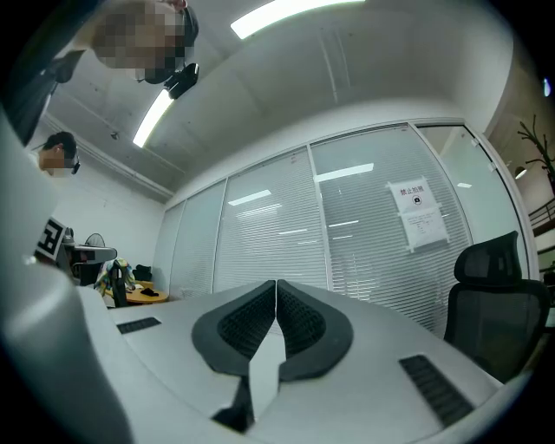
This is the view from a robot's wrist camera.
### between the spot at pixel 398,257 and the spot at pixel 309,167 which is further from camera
The spot at pixel 309,167

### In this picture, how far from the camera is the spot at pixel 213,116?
About 1780 mm

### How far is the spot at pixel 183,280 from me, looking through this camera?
About 1385 mm

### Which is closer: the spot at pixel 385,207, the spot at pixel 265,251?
The spot at pixel 385,207

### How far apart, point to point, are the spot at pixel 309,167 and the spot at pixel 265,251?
About 806 mm

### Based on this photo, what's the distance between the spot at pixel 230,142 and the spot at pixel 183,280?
About 2205 mm

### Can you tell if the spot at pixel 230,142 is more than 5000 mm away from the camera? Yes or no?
No

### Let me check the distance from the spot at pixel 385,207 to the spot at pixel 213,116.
About 2697 mm

